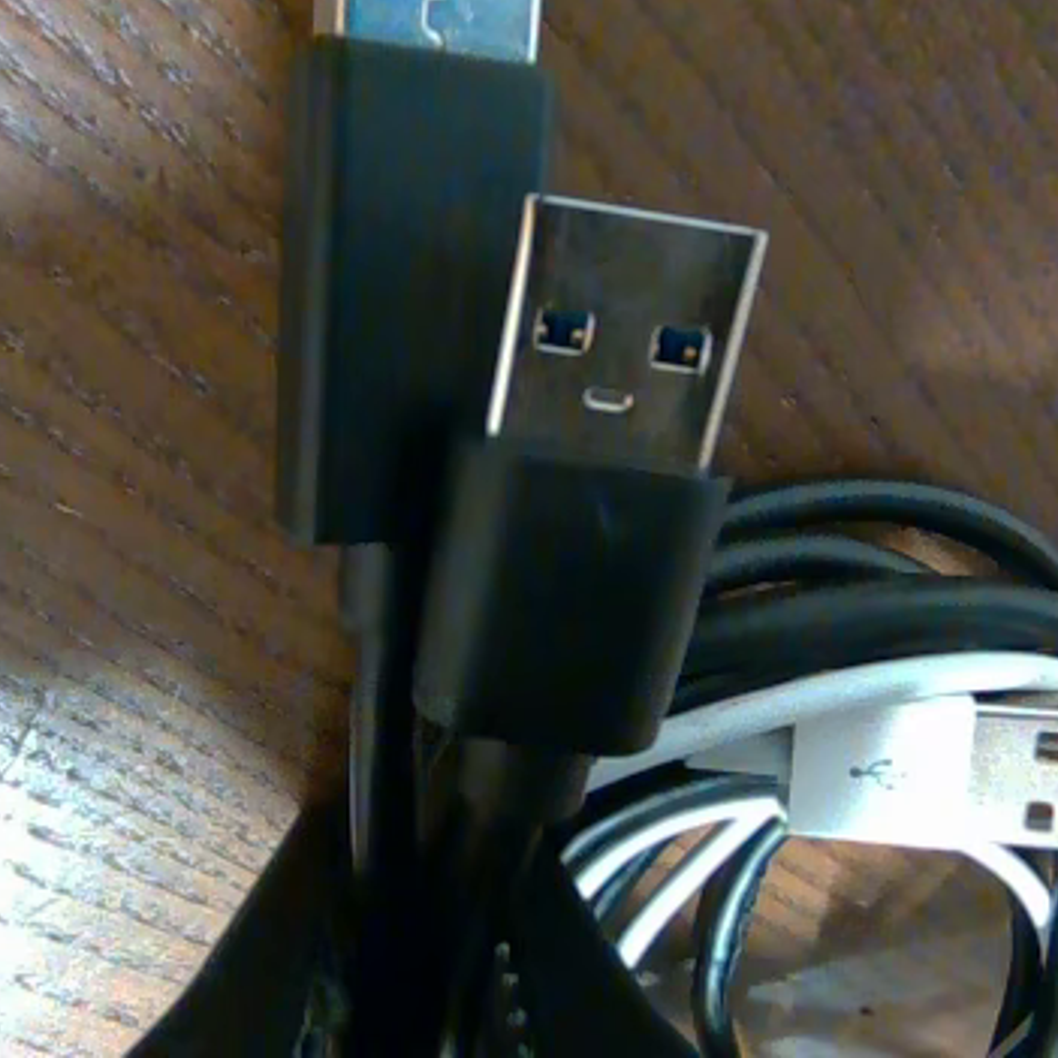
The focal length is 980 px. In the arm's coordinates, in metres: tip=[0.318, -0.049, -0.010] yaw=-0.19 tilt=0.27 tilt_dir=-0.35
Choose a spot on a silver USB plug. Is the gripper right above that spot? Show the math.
Silver USB plug: at (634, 284)
Where the gripper would land: (407, 864)
Error right in the picture ≈ 0.009 m
Error up in the picture ≈ 0.061 m
Picture right, in the arm's axes = (cos(yaw), sin(yaw)) = (cos(-0.19), sin(-0.19)) = (0.982, -0.189)
Picture up, in the arm's axes = (-sin(yaw), cos(yaw)) = (0.189, 0.982)
Move = error right × picture right + error up × picture up = 0.009 × (0.982, -0.189) + 0.061 × (0.189, 0.982) = (0.020, 0.058) m
Goal = tip + move = (0.318, -0.049) + (0.020, 0.058) = (0.338, 0.009) m
Length of the move = √(0.020² + 0.058²) = 0.061 m
Lined up (within 0.02 m)? 0.061 ≥ 0.02, so no
